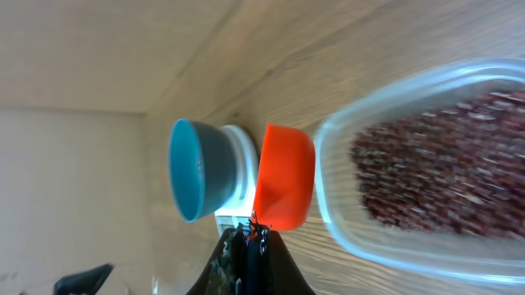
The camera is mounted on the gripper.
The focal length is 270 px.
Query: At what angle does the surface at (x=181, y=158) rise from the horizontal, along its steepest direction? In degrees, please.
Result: 76°
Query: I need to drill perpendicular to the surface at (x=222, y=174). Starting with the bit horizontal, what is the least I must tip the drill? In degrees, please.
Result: 15°
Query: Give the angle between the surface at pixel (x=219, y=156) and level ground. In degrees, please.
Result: 74°
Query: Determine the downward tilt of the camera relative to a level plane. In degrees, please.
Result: 35°
